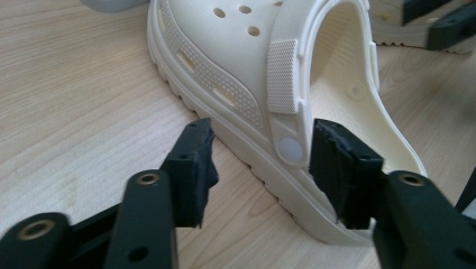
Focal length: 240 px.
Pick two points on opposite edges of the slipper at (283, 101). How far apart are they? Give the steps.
Real span ≈ 12.2 cm
Opposite edges: (232, 150), (368, 20)
Span in the image = √((368 - 232)² + (150 - 20)²) = 188 px
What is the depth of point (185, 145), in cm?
8.4
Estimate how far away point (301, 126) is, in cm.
12.6
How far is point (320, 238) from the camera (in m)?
0.17
